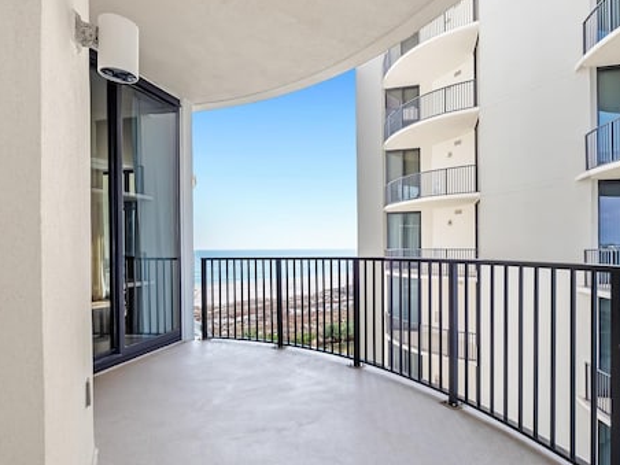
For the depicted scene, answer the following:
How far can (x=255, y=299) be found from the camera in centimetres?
478

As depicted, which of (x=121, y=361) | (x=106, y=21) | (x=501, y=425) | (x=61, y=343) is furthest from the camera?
(x=121, y=361)

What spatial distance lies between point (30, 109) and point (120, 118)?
2820 mm

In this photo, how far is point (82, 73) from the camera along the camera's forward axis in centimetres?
177

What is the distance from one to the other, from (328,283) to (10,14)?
3.38m

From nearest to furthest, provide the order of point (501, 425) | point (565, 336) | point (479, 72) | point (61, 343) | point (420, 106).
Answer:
point (61, 343) → point (501, 425) → point (565, 336) → point (479, 72) → point (420, 106)

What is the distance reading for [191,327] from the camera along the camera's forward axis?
4.38 meters

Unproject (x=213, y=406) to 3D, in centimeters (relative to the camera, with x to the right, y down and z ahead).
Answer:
(-57, 106, 250)

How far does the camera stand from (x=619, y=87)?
6.16 metres

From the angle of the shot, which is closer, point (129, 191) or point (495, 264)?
point (495, 264)

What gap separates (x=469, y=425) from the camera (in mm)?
2015

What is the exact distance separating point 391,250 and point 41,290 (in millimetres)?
10487

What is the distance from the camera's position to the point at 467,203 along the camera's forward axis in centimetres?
903

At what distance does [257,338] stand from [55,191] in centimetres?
323

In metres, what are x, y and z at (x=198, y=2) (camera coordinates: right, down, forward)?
(-0.72, -1.52, 2.61)

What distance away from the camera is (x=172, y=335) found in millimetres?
4215

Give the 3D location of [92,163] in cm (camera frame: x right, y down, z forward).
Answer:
(-174, -56, 333)

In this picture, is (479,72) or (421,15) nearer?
(421,15)

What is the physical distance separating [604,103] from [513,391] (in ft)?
17.1

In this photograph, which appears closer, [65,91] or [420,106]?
[65,91]

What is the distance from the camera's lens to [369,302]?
31.4 feet

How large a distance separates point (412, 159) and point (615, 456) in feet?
33.0

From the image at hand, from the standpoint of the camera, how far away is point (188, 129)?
4.45 meters
